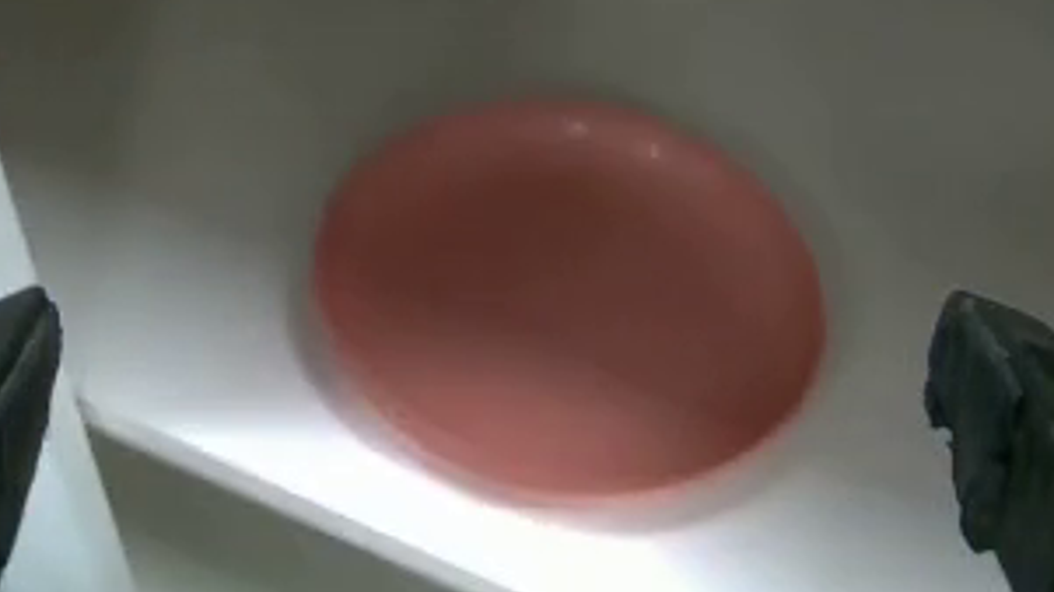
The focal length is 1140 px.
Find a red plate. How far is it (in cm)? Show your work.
Pixel: (576, 296)
Endpoints: (309, 306), (824, 306)
Size in the image = 824 − 309 = 515 px
Real size ≈ 15.8 cm
Depth = focal length × real size ÷ size in the image = 1140 × 15.8 ÷ 515 = 35.0 cm
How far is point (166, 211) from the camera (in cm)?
39.1
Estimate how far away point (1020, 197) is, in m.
0.397
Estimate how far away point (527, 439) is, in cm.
32.8
